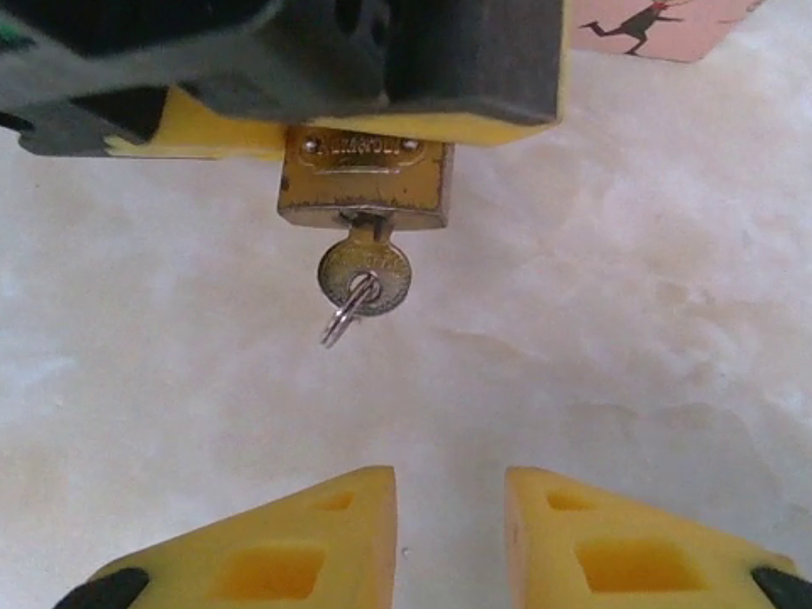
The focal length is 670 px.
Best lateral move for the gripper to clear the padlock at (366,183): right.
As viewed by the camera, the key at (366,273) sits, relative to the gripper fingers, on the left.
